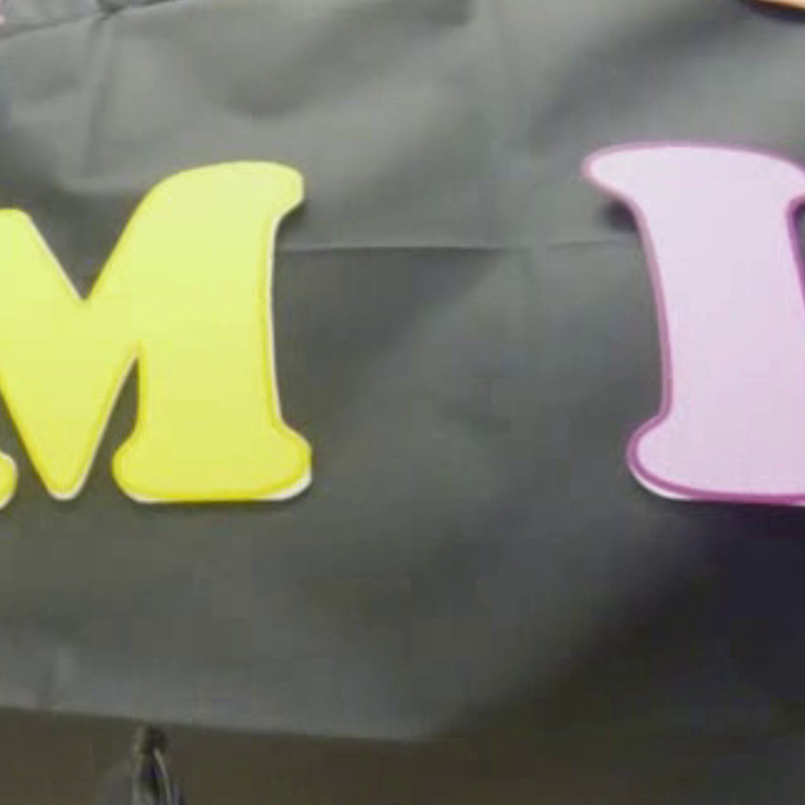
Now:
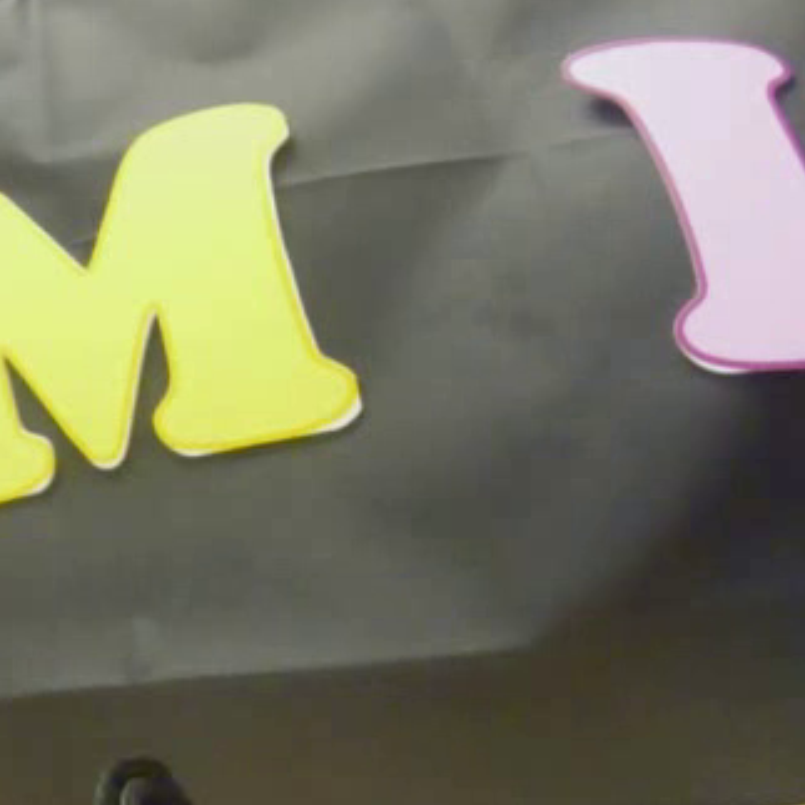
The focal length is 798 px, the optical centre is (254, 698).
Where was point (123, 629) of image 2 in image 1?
[42, 655]
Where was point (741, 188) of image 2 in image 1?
[730, 310]
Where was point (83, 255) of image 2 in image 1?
[84, 288]
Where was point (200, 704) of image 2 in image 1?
[98, 740]
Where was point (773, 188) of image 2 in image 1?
[765, 313]
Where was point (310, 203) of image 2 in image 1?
[306, 271]
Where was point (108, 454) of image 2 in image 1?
[65, 485]
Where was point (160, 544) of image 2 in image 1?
[98, 580]
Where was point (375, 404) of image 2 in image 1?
[323, 480]
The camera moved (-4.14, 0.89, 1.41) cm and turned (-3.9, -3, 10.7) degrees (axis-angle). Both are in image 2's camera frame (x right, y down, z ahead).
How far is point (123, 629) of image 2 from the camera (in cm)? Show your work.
Match in image 1: (42, 655)
Lens distortion: too large to triangulate
Estimated depth ≈ 58.8 cm
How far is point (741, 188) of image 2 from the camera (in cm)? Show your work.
Match in image 1: (730, 310)
Lens distortion: too large to triangulate
Estimated depth ≈ 32.6 cm
